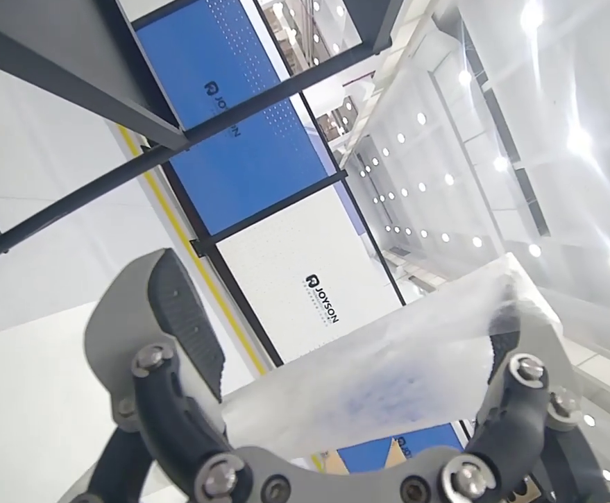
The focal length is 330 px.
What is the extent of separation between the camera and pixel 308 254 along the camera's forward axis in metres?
2.40

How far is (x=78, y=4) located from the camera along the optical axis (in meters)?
0.38

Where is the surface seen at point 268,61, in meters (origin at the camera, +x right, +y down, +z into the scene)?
(-0.246, -1.267, 2.246)

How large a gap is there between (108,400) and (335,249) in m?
2.09

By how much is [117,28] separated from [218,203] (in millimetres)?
1916

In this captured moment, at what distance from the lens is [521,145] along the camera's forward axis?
794.0 cm

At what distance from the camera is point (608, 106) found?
5.70 m

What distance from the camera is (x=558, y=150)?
284.06 inches

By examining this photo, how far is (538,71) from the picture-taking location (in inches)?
267.30

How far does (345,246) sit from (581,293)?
942.6 centimetres

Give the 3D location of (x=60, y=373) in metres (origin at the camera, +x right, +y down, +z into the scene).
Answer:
(-0.222, 0.111, 0.316)

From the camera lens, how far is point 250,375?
2165 millimetres

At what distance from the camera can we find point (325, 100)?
9496 mm

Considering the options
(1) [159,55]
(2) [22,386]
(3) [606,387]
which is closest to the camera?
(2) [22,386]

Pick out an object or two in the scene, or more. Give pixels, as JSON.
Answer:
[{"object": "translucent pouch", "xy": [380, 379]}]

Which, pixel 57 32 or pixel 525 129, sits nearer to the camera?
pixel 57 32

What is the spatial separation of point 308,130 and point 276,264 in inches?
37.84

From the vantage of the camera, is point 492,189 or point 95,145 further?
point 492,189
